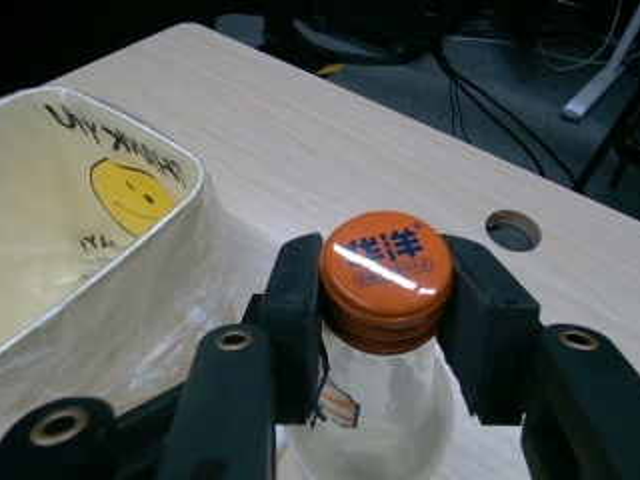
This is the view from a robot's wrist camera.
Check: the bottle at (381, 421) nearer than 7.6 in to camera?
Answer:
yes
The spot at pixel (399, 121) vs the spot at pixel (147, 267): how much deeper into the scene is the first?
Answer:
10.9 in
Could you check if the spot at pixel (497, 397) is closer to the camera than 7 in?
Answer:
yes
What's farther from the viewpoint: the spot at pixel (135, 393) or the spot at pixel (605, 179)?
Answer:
the spot at pixel (605, 179)
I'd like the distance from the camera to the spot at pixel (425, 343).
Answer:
3.5 in
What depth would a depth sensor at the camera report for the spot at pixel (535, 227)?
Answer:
15.3 in
